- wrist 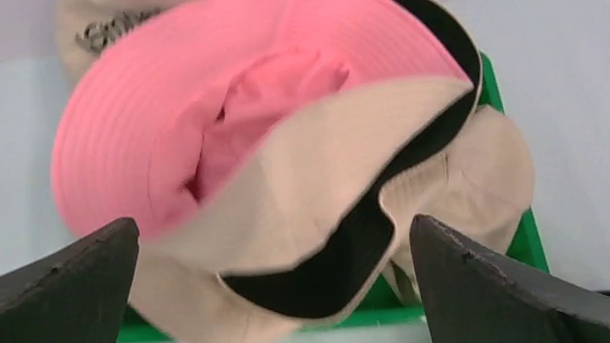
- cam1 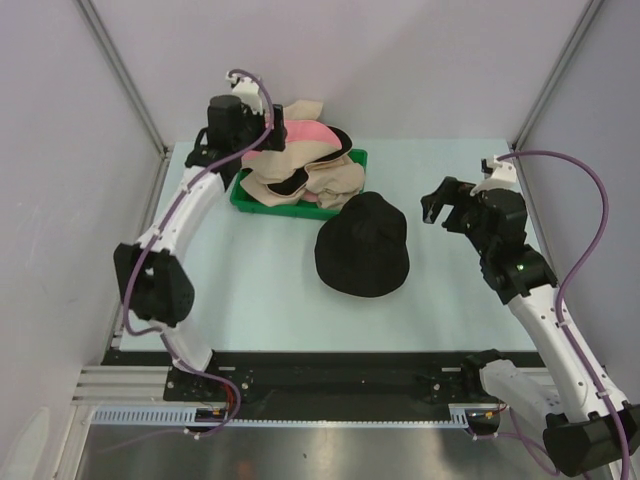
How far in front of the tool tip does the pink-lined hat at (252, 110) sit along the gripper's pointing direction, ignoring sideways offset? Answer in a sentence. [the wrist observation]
Only counting the approach direction, the pink-lined hat at (252, 110) is forward of the fingertip plane by 0.192 meters.
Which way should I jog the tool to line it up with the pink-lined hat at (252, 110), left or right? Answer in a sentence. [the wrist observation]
The pink-lined hat at (252, 110) is positioned to the gripper's left.
